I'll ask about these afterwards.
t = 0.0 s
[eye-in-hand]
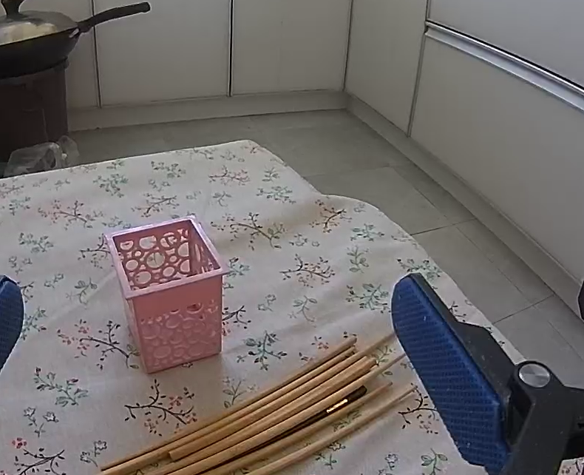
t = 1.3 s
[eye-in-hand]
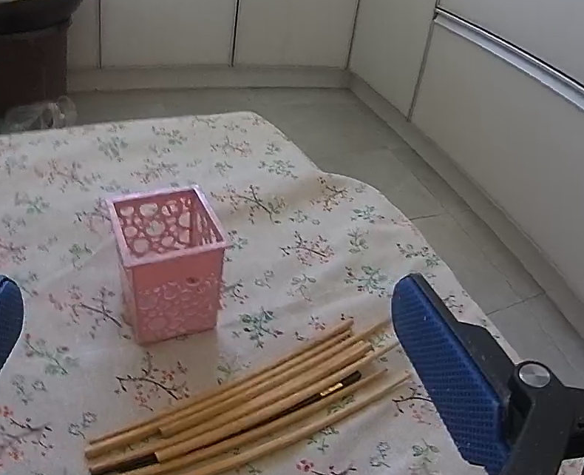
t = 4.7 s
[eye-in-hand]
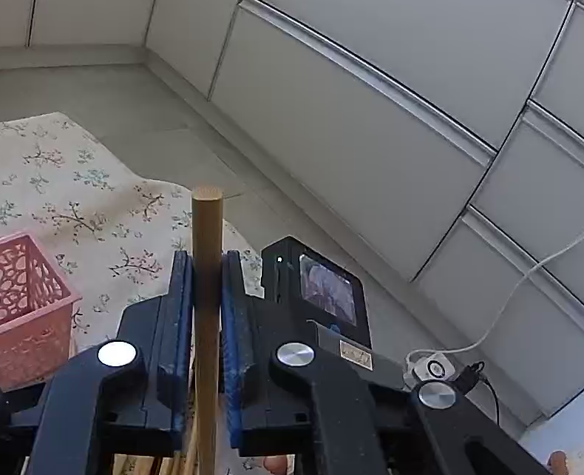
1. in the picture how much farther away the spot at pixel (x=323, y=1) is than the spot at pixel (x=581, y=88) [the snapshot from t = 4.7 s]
About 0.28 metres
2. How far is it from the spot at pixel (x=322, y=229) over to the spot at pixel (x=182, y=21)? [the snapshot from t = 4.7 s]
About 0.72 metres
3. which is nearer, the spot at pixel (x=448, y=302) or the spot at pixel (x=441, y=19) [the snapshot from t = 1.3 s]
The spot at pixel (x=448, y=302)
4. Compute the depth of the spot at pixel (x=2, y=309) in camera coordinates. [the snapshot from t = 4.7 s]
About 0.32 metres
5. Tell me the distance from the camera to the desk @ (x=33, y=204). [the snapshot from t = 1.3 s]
About 0.43 metres
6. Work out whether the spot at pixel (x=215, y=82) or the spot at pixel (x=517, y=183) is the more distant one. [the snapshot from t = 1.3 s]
The spot at pixel (x=215, y=82)
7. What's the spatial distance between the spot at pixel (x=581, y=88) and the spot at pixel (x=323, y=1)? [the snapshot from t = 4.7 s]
About 0.57 metres
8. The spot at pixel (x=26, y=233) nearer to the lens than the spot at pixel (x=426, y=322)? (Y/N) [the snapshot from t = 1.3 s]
N
